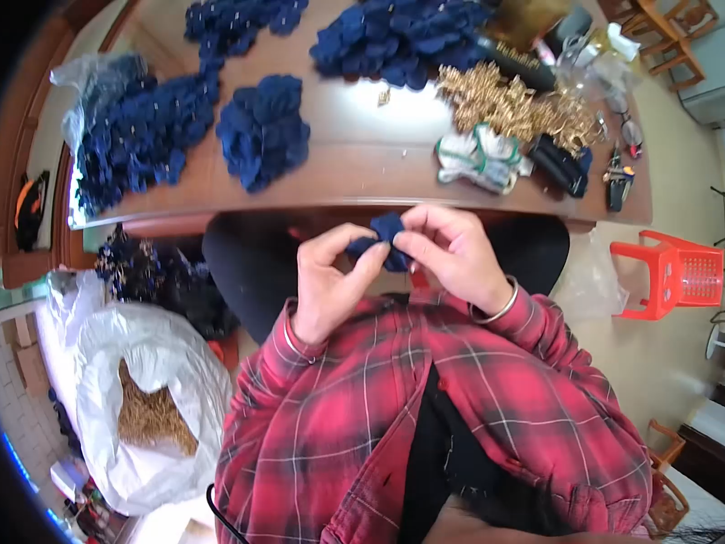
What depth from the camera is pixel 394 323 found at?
0.322m

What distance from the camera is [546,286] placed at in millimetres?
426

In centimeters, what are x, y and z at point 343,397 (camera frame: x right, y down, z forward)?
(-1.8, 10.2, 21.2)

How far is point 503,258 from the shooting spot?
0.402 meters

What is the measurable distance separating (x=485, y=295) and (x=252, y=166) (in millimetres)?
293

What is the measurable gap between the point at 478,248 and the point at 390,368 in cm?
12.8

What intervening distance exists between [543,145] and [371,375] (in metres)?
0.383

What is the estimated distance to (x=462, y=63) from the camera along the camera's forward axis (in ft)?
0.908

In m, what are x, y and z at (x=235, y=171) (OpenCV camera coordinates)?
(-0.164, -0.123, 0.313)

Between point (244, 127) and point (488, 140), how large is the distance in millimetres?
294

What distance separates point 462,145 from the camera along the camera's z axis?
311mm

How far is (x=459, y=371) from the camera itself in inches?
8.30

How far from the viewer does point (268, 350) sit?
12.00 inches

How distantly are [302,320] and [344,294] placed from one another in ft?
0.179

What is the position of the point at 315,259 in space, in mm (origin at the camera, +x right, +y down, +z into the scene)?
(-42, -11, 244)

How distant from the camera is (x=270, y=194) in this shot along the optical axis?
352mm

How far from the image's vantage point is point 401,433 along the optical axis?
0.158m
